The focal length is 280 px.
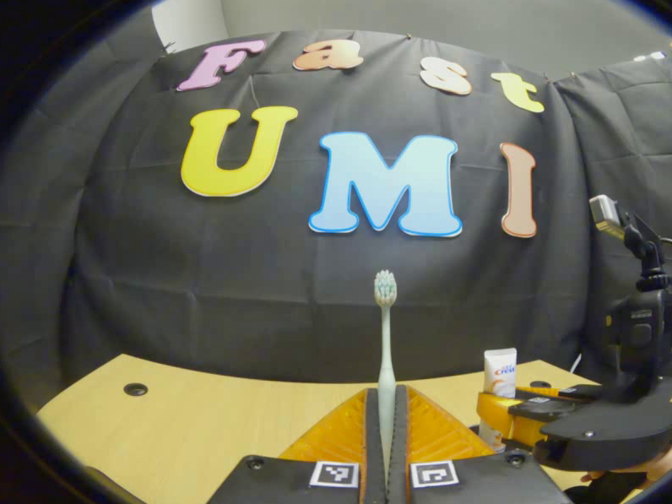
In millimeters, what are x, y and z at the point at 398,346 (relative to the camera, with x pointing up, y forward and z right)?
(-294, 681, 163)

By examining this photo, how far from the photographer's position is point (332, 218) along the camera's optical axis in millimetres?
728

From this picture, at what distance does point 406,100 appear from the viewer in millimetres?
789

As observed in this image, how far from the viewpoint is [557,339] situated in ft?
2.347

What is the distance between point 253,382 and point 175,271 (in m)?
0.410

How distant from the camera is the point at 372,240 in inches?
28.65

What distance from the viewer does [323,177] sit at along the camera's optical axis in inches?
29.51

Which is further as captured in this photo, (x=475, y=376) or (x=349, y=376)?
(x=349, y=376)

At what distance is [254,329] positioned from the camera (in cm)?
68.5

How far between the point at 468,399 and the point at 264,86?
1.178m

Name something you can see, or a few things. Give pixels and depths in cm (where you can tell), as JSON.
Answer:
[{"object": "wooden table", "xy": [201, 428], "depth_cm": 31.1}, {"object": "pale toothbrush", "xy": [384, 337]}, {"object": "toothpaste tube", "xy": [500, 371]}]

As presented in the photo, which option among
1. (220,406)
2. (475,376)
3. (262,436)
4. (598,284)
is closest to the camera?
(262,436)

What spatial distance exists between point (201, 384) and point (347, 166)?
73.2 centimetres

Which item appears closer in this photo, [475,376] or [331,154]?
[475,376]

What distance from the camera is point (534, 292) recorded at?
73.4cm

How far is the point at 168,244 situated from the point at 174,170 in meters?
0.252

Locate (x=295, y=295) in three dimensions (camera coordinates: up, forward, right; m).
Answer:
(-0.130, 0.705, -0.109)

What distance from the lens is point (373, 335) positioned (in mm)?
703
